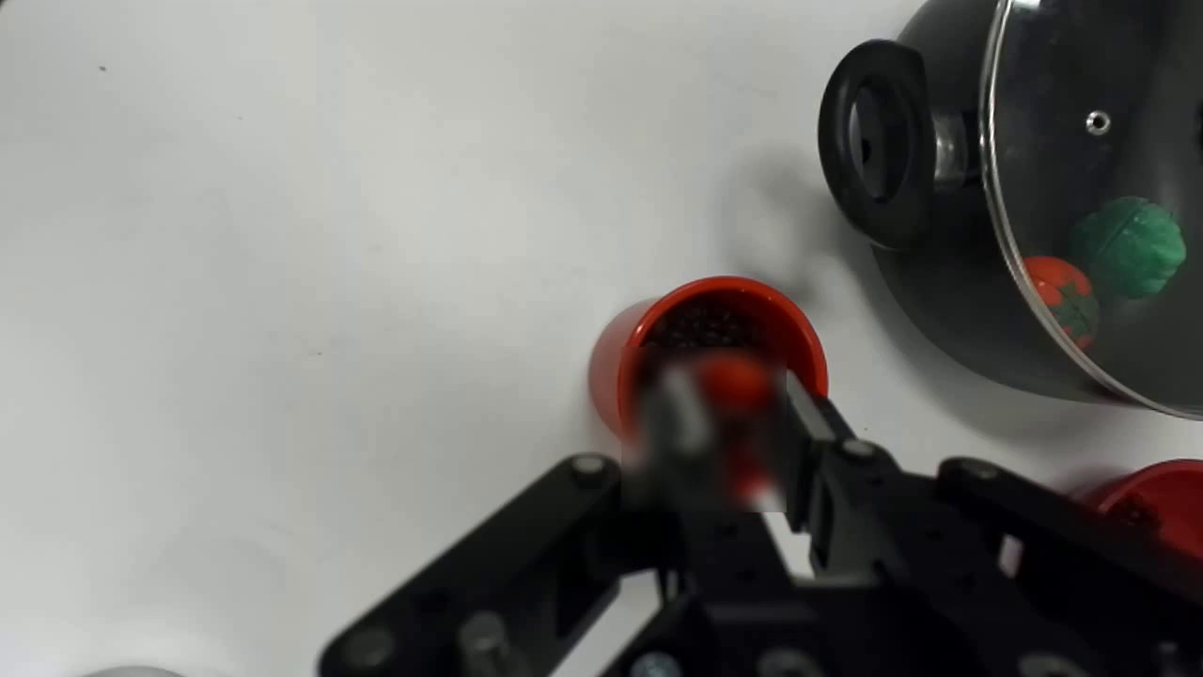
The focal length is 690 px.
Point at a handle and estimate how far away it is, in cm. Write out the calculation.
Location: (879, 71)
Opposite edges: (877, 40), (877, 244)
Apparent size = 244 - 40 = 204 px
Physical size ~ 7.6 cm
Depth = focal length * physical size / apparent size = 690 * 7.6 / 204 = 25.7 cm
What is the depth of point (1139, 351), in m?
0.383
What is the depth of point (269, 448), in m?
0.319
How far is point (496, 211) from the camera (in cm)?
33.9
